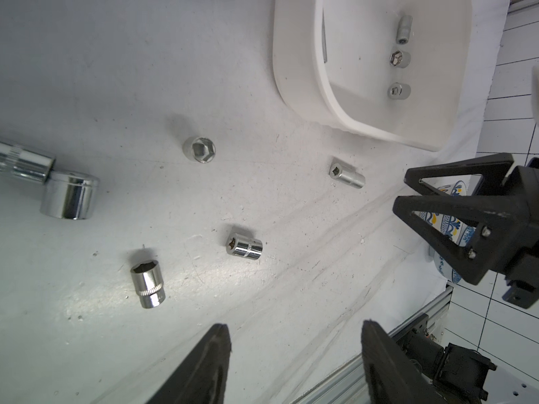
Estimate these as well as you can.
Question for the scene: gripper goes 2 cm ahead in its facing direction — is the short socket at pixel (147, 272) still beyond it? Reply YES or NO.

YES.

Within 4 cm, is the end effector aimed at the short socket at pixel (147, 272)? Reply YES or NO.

NO.

